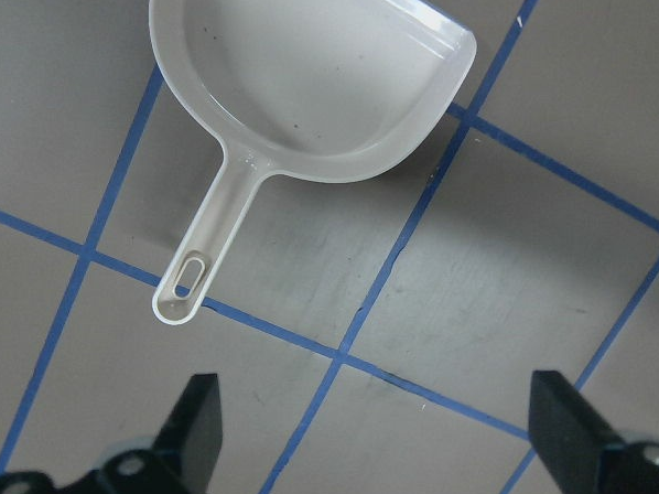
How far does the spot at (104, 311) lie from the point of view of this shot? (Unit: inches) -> Looks like 17.7 inches.
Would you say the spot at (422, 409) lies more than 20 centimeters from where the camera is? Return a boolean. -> true
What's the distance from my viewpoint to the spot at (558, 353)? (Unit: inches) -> 20.0 inches, roughly.
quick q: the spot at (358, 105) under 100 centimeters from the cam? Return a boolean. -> true
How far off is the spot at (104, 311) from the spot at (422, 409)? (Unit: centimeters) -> It comes to 31.2 centimeters.
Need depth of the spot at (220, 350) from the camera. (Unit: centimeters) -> Estimated at 47.0 centimeters.
